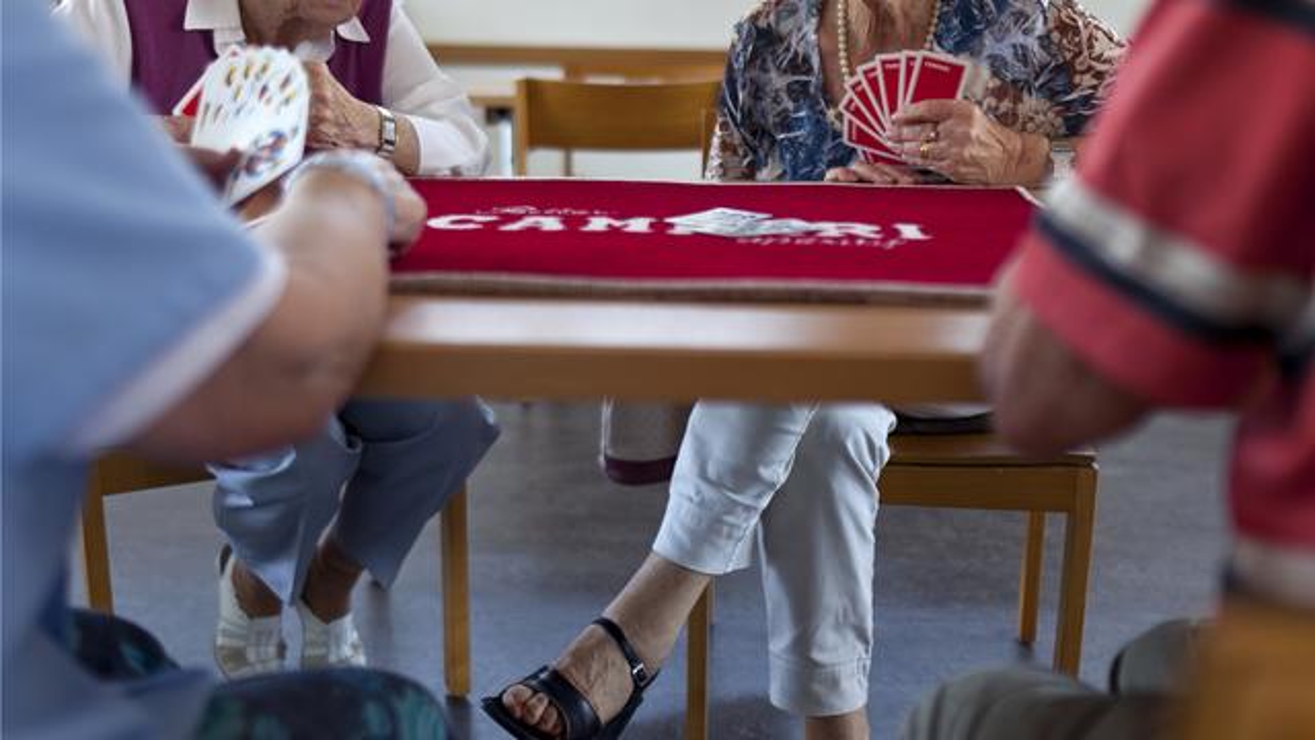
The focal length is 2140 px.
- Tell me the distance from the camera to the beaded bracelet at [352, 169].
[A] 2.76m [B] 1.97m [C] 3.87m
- B
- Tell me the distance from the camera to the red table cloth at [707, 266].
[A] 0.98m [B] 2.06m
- B
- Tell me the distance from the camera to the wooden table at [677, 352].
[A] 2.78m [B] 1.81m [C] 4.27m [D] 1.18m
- B
